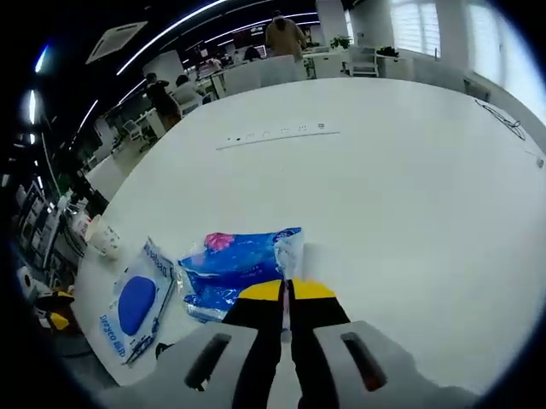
Measured from the camera, the closer of the small blue packet at x=230, y=266 and the point at x=150, y=285 is the small blue packet at x=230, y=266.
The distance from the camera to the point at x=332, y=86 exceeds that to the point at x=136, y=209 by 27.4 cm.
The scene depth at the point at x=197, y=300 is 15.6 cm.
